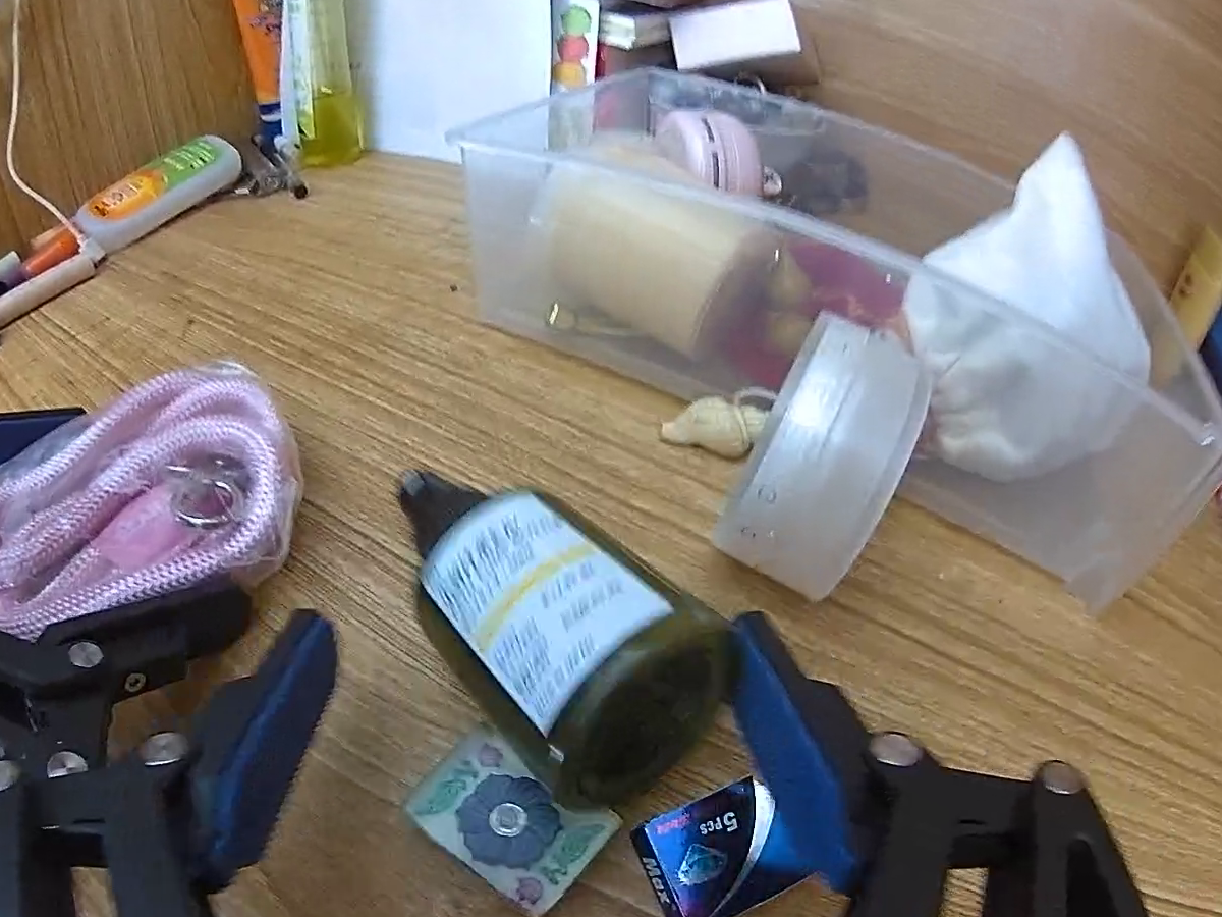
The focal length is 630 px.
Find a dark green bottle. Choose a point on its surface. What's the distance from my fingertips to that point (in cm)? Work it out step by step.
Where the fingertips would meet: pixel (530, 634), depth: about 12.9 cm
Dark green bottle: pixel (595, 665), depth: about 8.9 cm
Forward = object depth - fingertip depth = 8.9 - 12.9 = -4.0 cm
Right of the fingertips: about 0.9 cm
Down from the fingertips: about -0.6 cm
Straight-line distance = sqrt(forward^2 + right^2 + down^2) = sqrt((-4.0)^2 + 0.9^2 + (-0.6)^2) = 4.1 cm
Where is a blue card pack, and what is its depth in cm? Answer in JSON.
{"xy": [719, 854], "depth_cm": 9.9}
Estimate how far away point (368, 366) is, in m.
0.211
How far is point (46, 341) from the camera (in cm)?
23.0
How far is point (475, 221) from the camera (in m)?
0.198
